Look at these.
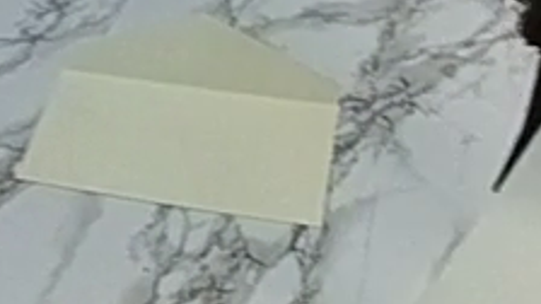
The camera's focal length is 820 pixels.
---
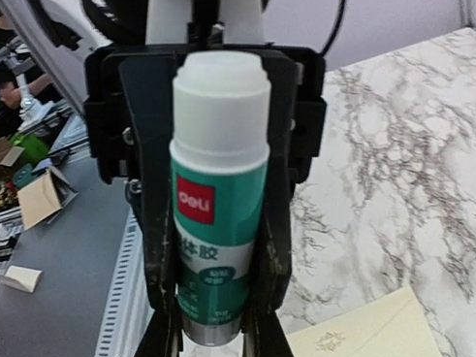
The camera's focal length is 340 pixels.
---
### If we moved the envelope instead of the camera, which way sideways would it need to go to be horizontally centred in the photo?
Left.

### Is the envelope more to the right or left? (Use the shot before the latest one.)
Left.

